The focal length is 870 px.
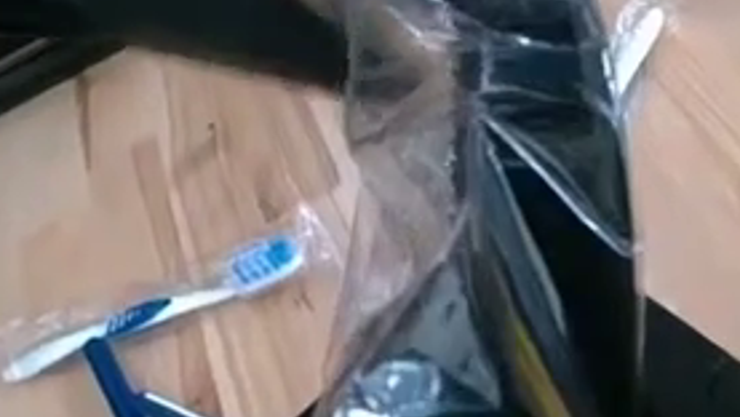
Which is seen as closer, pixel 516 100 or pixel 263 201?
pixel 516 100

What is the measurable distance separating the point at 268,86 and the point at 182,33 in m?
0.396

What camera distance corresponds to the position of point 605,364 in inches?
2.66

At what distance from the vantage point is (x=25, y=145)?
0.533 meters

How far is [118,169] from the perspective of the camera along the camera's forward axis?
0.492 metres

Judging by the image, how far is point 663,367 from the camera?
0.237 ft

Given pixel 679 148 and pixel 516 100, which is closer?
pixel 516 100

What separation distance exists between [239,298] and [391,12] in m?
0.345

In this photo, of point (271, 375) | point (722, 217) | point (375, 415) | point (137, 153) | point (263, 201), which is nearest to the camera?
point (375, 415)

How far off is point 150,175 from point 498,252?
0.431 meters

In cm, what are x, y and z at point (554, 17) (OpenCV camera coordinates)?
(1.7, -1.7, 7.6)

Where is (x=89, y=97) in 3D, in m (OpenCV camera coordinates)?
(-0.169, -0.068, 0.534)

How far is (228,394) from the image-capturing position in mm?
393

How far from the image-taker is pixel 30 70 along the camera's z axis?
0.547 m

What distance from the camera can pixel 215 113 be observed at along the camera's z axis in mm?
488

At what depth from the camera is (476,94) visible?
0.074 metres

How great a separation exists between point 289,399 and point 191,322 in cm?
7.0

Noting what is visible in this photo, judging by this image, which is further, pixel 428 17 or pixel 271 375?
pixel 271 375

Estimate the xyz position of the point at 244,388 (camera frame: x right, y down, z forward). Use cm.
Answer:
(-5.4, 7.8, 39.0)

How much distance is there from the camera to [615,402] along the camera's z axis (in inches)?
2.66

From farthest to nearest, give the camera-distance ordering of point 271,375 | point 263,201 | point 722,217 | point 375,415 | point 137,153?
point 137,153, point 263,201, point 271,375, point 722,217, point 375,415

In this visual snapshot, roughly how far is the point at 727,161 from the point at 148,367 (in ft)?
0.909

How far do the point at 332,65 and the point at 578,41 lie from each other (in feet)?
0.101
